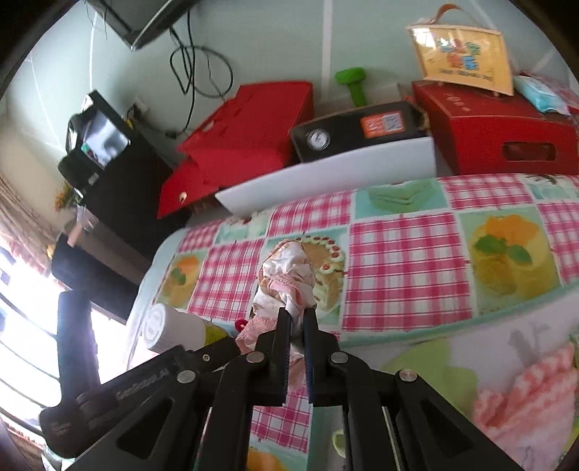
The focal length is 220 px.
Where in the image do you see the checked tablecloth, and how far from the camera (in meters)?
(405,268), 0.192 meters

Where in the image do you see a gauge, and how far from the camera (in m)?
(347,134), 0.267 m

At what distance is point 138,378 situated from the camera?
0.273 ft

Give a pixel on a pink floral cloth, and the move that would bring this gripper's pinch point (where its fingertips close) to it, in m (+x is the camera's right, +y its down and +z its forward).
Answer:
[290,283], offset (-0.003, -0.020, 0.001)

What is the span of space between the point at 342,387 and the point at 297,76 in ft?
1.995

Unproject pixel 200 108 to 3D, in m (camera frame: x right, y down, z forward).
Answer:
(-0.287, -0.452, 0.529)

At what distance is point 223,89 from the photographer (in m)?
0.474

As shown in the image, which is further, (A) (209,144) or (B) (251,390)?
(A) (209,144)

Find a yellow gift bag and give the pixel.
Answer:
[460, 54]

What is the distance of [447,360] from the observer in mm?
128

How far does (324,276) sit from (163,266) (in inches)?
14.95

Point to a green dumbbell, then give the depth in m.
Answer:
[353, 83], 0.375 m

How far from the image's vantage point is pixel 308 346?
0.087 metres

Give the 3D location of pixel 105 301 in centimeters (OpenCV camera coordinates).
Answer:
(-62.1, 15.2, 52.7)

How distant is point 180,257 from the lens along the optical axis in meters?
0.412

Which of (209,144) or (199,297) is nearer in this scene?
(199,297)

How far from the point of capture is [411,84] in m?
0.353

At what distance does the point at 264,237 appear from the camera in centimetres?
31.2

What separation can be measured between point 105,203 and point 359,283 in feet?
2.296

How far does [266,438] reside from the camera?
0.160 metres

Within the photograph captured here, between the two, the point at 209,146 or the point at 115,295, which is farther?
the point at 115,295

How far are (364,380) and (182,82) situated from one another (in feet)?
2.501
